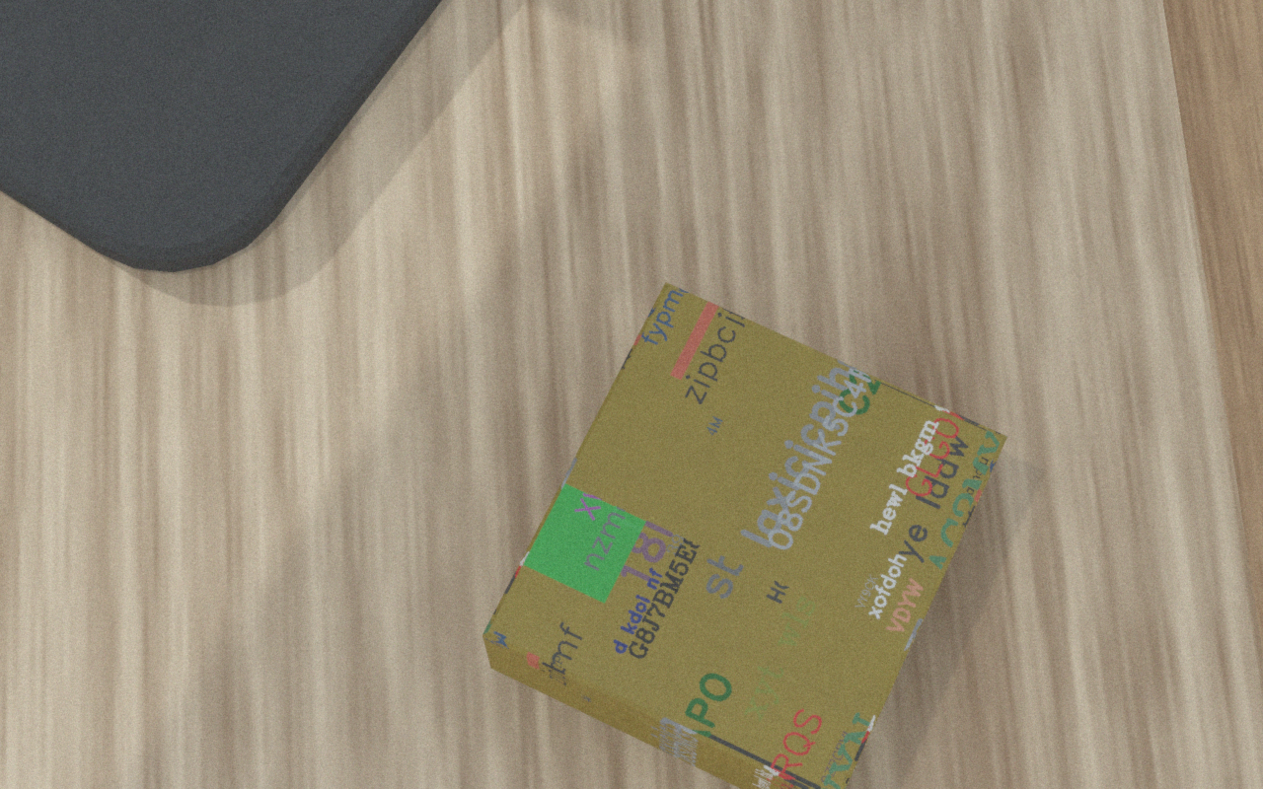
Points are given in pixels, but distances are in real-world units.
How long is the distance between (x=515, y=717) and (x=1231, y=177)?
0.794 metres

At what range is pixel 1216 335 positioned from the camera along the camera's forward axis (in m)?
1.163

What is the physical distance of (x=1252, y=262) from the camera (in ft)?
3.855

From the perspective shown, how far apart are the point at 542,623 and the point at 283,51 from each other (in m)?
0.138

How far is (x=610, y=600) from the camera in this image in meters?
0.454

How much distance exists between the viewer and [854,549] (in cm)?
45.7

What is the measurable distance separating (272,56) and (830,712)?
0.588 feet

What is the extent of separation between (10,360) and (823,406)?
0.165 metres

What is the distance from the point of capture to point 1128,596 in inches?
19.04

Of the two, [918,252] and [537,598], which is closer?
[537,598]

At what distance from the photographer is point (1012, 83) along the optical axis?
0.519m

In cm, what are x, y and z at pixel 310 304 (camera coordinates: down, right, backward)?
(-1.8, -6.5, -50.4)

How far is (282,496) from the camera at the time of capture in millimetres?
491

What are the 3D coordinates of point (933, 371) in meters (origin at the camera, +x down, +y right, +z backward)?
(-0.005, 0.061, -0.499)

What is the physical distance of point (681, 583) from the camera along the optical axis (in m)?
0.455

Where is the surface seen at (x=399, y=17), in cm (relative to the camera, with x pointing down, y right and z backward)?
(-7.8, -4.8, -51.4)

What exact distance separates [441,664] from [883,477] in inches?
3.66

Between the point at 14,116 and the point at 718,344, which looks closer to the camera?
the point at 718,344

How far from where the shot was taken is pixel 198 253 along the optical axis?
49.9cm

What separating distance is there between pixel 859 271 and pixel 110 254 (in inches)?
5.98
